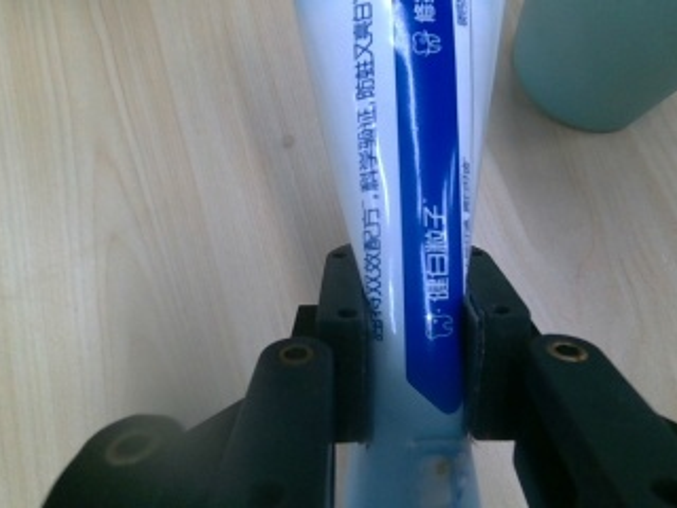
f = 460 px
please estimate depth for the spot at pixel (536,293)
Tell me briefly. It's about 7.0 in away.
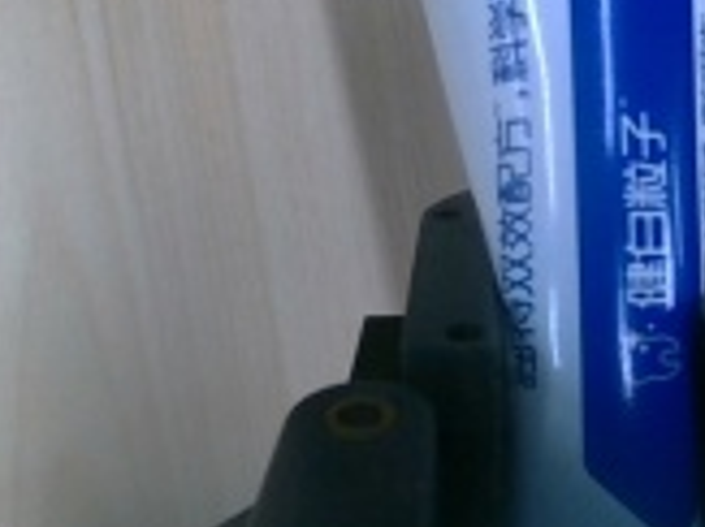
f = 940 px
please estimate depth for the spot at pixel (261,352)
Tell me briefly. It's about 6.3 in away.
